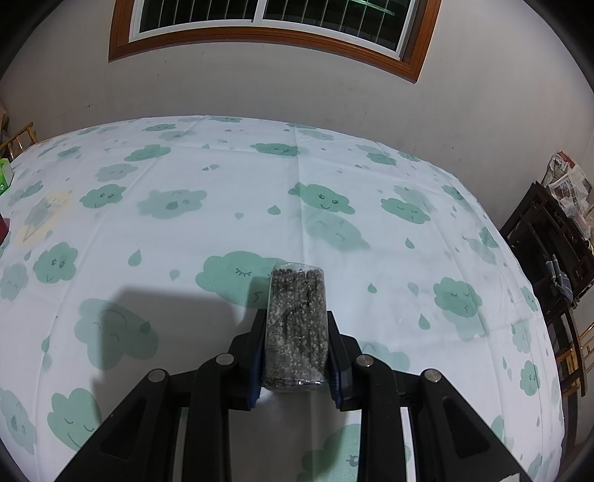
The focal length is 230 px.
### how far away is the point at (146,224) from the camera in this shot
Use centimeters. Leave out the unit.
16.0

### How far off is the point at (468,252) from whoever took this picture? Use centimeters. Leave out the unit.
22.3

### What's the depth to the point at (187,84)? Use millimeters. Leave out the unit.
744

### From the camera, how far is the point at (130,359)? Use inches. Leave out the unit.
3.7

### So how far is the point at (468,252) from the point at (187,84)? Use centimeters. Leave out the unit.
117.5

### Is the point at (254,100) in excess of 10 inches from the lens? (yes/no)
yes

